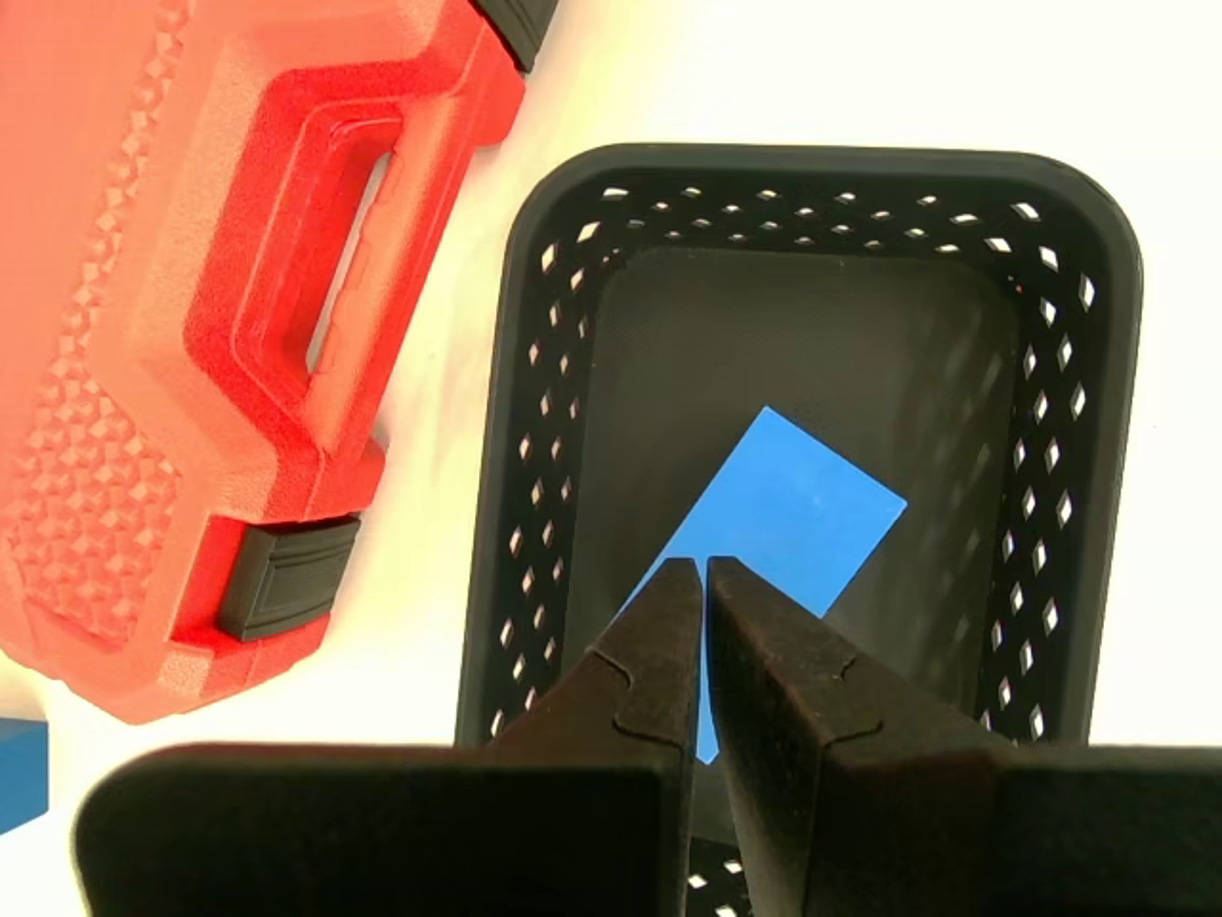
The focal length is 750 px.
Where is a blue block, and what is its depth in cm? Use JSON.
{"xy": [787, 507], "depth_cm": 17.2}
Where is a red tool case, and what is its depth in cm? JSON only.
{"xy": [188, 467], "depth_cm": 19.3}
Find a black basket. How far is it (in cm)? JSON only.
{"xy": [930, 306], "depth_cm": 21.5}
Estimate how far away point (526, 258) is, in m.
0.182
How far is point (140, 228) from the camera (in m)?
0.198
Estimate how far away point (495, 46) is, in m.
0.207
